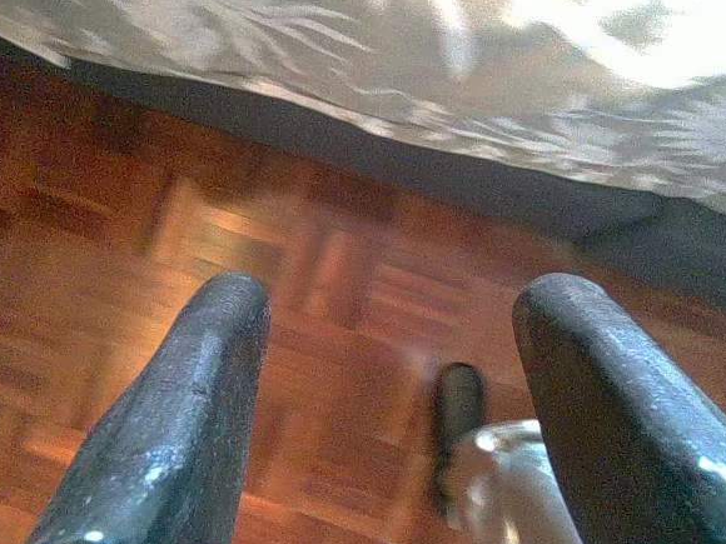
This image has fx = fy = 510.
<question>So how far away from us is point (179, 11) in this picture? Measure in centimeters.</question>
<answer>approximately 35.4cm</answer>
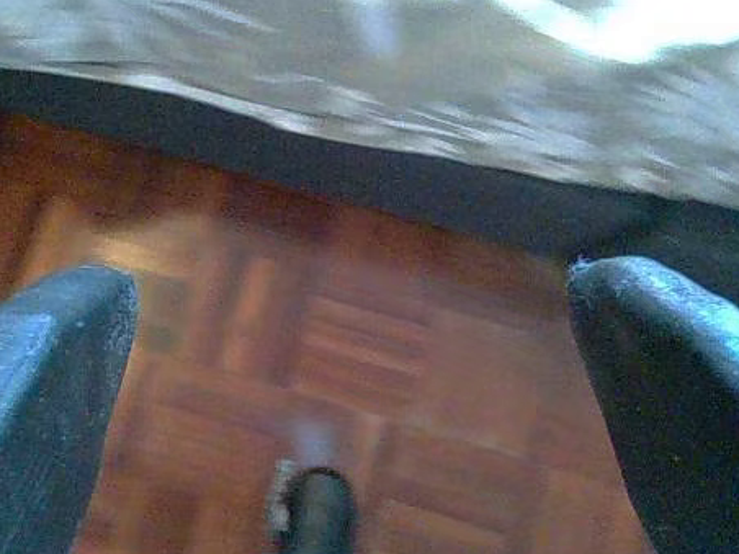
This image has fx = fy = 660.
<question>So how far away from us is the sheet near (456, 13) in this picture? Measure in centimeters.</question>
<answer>approximately 34.4cm</answer>
